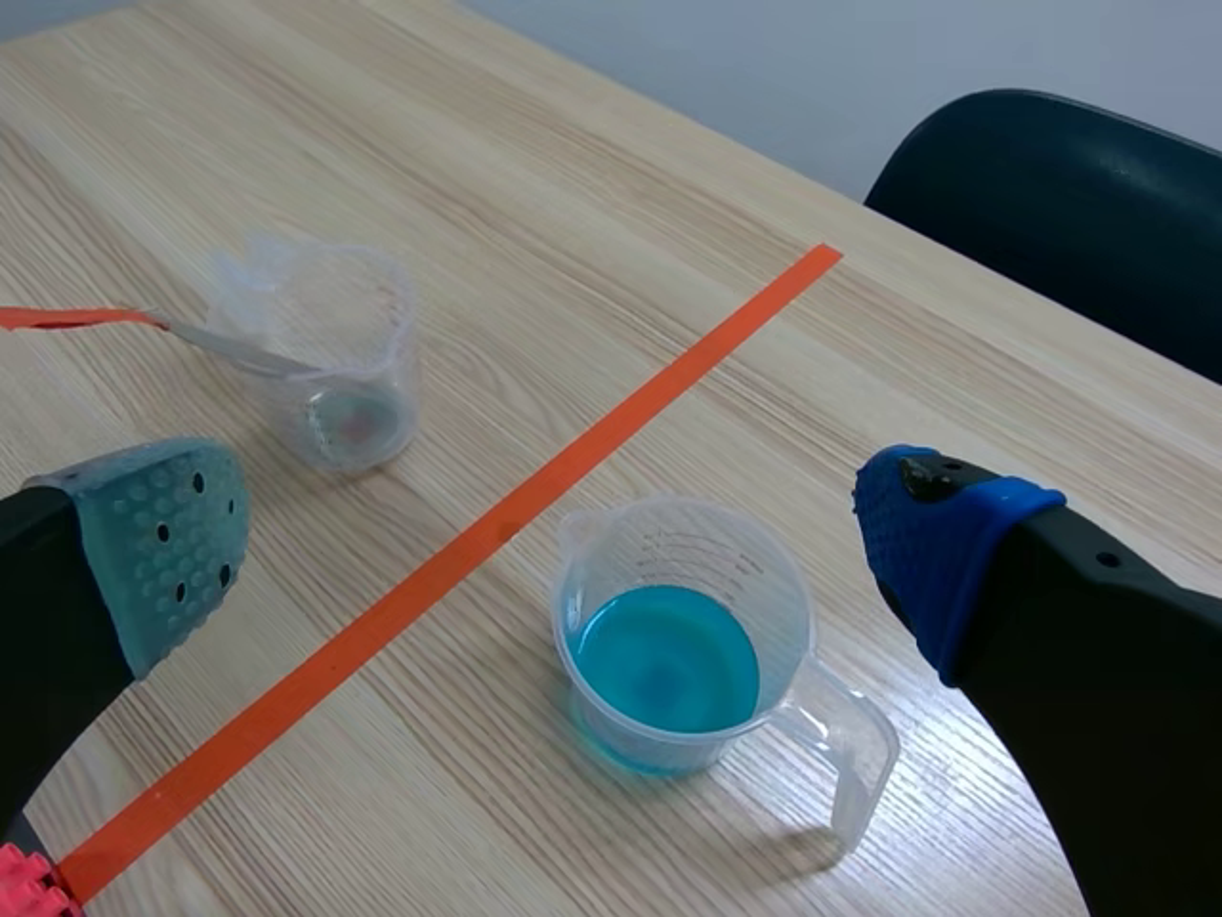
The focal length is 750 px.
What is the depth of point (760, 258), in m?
0.521
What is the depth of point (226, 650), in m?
0.334
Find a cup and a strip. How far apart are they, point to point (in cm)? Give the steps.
Cup: pixel (690, 549), depth: about 30.5 cm
Strip: pixel (149, 816), depth: about 29.2 cm
Gap across the image: about 23.9 cm
Depth gap = 30.5 - 29.2 = 1.3 cm
Distance = sqrt(gap across the image^2 + depth gap^2) = sqrt(23.9^2 + 1.3^2) = 23.9 cm
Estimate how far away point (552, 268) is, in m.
0.503
